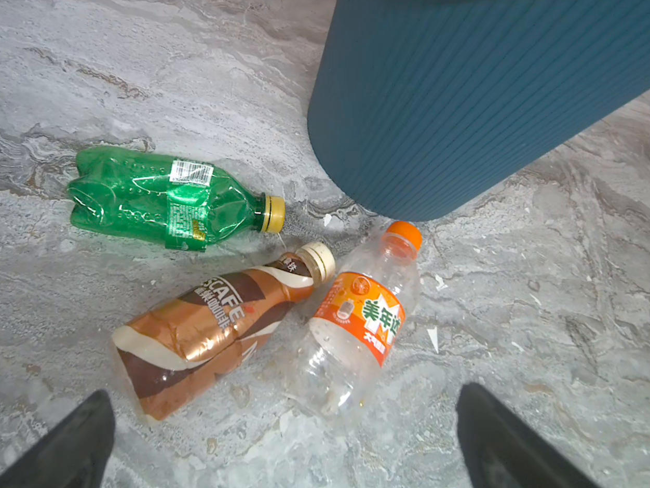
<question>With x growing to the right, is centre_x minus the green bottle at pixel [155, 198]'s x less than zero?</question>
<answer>no</answer>
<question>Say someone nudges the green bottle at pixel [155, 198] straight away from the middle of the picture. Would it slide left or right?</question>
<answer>left</answer>
